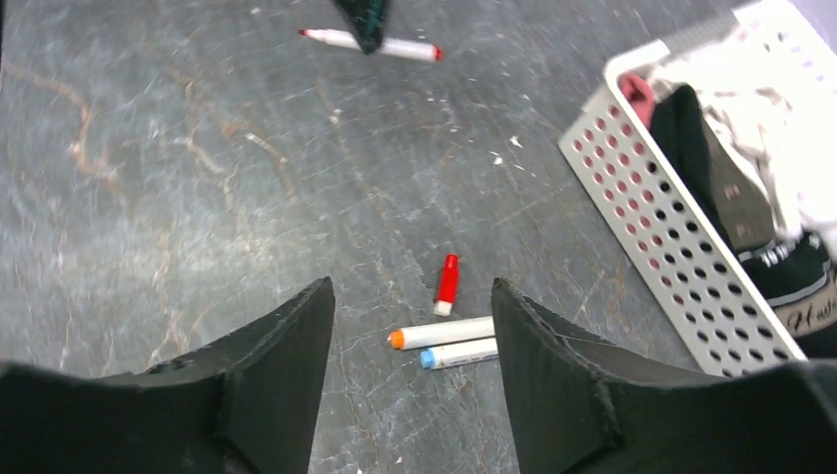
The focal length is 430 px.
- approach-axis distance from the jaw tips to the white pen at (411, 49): 10 in
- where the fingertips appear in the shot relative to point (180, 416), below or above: above
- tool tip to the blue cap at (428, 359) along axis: 1 in
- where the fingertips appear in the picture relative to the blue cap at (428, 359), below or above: above
